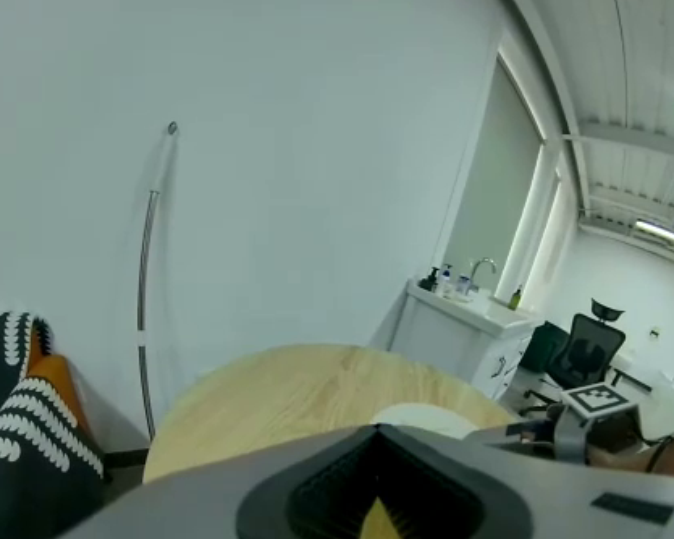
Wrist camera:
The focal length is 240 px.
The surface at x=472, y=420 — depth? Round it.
33 centimetres
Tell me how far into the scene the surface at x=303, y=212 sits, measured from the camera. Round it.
79 centimetres
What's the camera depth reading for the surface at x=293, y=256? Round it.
81 centimetres
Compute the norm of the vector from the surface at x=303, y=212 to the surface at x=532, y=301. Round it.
378 centimetres
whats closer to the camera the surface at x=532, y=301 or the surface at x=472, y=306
The surface at x=472, y=306
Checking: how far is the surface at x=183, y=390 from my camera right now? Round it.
71 centimetres
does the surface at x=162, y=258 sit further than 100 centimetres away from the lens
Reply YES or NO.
NO
